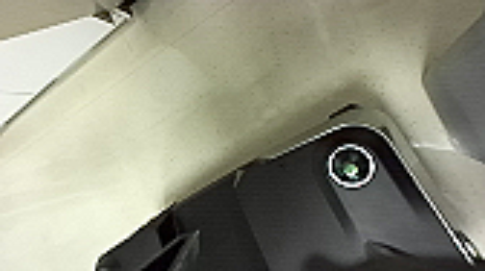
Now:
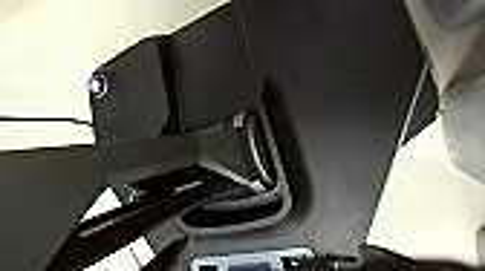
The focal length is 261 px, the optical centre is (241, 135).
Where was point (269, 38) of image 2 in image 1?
[255, 209]
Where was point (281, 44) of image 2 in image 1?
[269, 216]
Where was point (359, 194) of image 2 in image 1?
out of view
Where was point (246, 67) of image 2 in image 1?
[237, 231]
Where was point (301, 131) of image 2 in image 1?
out of view
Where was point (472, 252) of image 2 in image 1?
out of view
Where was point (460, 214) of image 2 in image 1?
out of view
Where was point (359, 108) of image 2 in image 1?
out of view
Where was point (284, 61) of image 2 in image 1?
[277, 237]
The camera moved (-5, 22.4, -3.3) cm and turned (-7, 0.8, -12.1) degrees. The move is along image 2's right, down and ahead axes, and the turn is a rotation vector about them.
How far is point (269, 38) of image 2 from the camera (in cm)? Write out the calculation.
Same point in image 1: (255, 209)
Lens distortion: small
Without the rotation = (255, 209) rotated by (7, -0.8, 12.1) degrees = (239, 177)
Parallax in y = 177 - 38 = 139 px
Pixels from centre = 177 - 135 = 42 px
Depth = (focal length · move down - pixels from centre · move ahead) / parallax = (261 · 22.4 - 42 · (-3.3)) / 139 = (5846.4 - (-138.6)) / 139 = 5985 / 139 = 43.1 cm
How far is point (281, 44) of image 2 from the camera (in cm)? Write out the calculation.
Same point in image 1: (269, 216)
Lens distortion: small
Without the rotation = (269, 216) rotated by (7, -0.8, 12.1) degrees = (251, 186)
Parallax in y = 186 - 44 = 142 px
Pixels from centre = 186 - 135 = 51 px
Depth = (focal length · move down - pixels from centre · move ahead) / parallax = (261 · 22.4 - 51 · (-3.3)) / 142 = (5846.4 - (-168.3)) / 142 = 6014.7 / 142 = 42.4 cm
